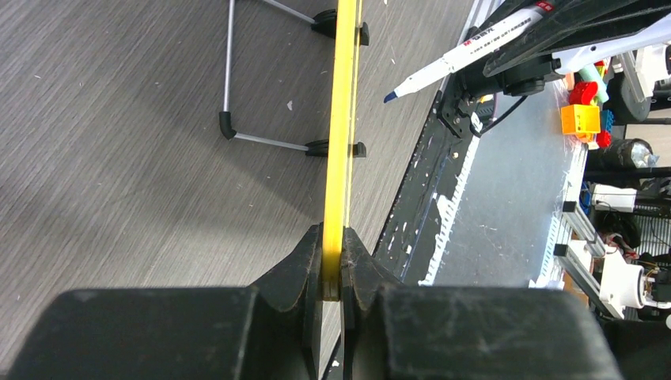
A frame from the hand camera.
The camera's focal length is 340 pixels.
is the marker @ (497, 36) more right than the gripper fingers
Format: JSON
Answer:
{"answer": true}
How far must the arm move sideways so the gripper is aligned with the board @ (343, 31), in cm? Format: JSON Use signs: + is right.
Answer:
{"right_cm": 0.5}
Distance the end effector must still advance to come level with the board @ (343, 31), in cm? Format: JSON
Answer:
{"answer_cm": 3.6}
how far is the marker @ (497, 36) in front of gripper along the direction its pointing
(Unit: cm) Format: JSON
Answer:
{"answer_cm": 7.4}
